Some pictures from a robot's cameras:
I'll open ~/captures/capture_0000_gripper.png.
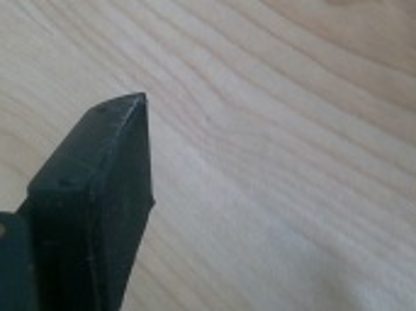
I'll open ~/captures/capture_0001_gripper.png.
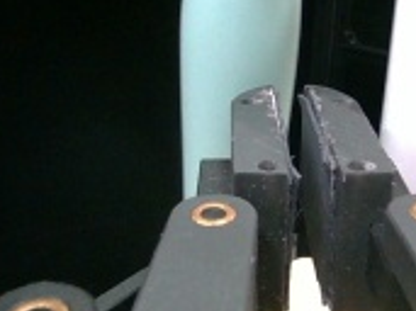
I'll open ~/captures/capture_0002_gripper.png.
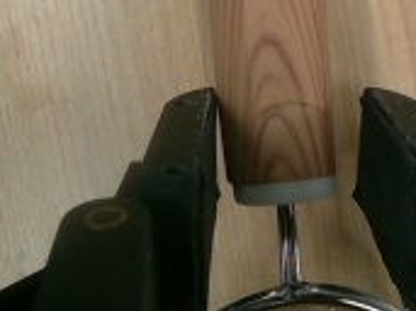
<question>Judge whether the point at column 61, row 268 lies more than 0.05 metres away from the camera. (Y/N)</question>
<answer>Y</answer>
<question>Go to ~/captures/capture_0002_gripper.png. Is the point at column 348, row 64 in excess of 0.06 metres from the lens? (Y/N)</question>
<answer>Y</answer>
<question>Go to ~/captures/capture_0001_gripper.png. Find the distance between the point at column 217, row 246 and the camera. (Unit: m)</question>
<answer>0.067 metres.</answer>
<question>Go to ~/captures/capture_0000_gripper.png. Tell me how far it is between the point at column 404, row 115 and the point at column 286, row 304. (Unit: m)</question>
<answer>roughly 0.069 metres</answer>
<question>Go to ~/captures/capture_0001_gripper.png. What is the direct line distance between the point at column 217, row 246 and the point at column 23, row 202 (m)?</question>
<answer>Best guess: 1.205 metres.</answer>
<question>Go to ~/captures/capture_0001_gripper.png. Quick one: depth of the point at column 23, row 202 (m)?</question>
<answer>Around 1.200 metres.</answer>
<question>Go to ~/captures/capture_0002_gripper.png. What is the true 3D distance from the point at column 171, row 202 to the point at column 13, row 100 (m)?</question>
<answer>The distance is about 0.072 metres.</answer>
